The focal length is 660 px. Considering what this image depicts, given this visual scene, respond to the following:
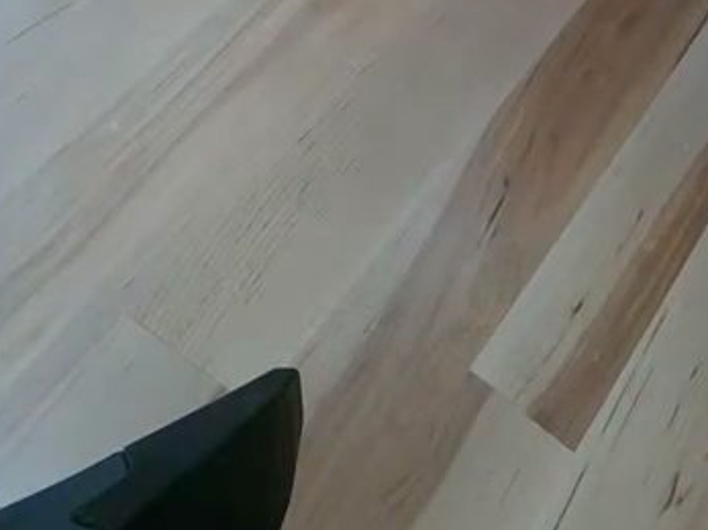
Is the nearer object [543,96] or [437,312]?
[437,312]

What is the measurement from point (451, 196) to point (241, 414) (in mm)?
142

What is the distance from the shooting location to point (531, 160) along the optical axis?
0.225m

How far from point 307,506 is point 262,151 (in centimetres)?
10.6

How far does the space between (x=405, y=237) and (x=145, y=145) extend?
0.265ft

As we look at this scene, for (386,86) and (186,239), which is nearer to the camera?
(186,239)

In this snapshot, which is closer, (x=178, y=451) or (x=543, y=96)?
(x=178, y=451)

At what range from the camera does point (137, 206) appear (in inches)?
7.96

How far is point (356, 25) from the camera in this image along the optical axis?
0.227 meters

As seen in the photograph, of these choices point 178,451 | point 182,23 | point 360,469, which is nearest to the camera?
point 178,451

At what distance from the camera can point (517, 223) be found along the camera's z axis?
21.9 centimetres

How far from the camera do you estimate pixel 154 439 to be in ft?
0.278

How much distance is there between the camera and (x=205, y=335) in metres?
0.196

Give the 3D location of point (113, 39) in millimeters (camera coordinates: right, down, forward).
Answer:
(-70, -67, 213)

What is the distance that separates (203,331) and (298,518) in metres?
0.059

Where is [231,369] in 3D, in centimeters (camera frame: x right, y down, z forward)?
(-3.4, 3.0, 19.5)

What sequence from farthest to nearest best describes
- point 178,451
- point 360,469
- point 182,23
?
point 182,23, point 360,469, point 178,451

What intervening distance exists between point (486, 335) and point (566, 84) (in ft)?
0.326

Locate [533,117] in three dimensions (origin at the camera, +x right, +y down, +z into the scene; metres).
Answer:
(0.064, -0.053, 0.229)

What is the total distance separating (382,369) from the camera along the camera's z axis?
0.201 meters

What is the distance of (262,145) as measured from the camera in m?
0.212

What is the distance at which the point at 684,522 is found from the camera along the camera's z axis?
0.202 m
